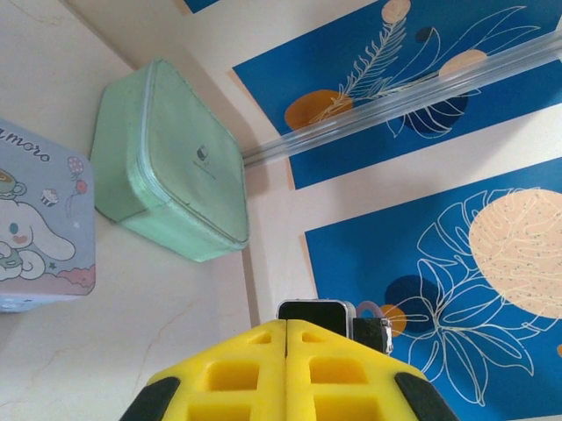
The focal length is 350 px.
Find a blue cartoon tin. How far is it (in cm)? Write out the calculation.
Position in the image: (47, 234)
Edges: (47, 140), (47, 303)
Size in pixels = 303 − 140 = 163 px
Physical size ≈ 12.9 cm
Depth = focal length × physical size ÷ size in pixels = 350 × 12.9 ÷ 163 = 27.7 cm
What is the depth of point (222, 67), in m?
0.65
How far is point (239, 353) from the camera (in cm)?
7.3
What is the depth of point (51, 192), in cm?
27.0
